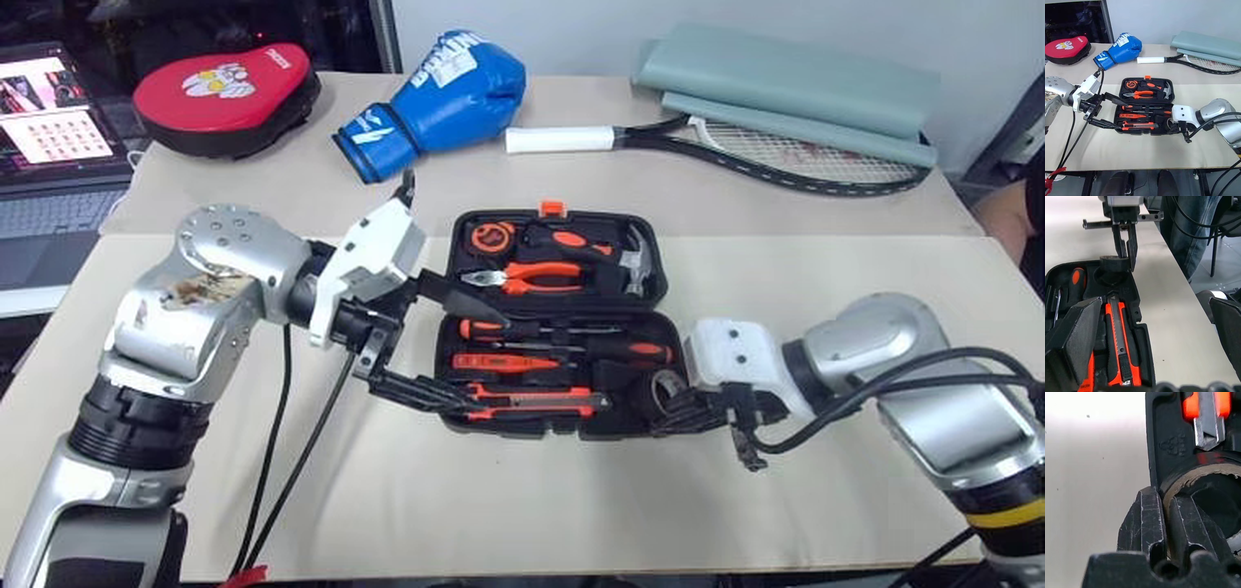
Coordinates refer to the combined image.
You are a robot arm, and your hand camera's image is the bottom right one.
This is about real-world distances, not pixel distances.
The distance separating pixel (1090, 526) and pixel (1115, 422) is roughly 7 cm.
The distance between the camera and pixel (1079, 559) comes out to 15 cm.
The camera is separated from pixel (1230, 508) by 11 cm.
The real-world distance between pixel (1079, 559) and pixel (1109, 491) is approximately 5 cm.
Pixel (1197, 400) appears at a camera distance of 13 cm.
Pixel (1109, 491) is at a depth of 15 cm.
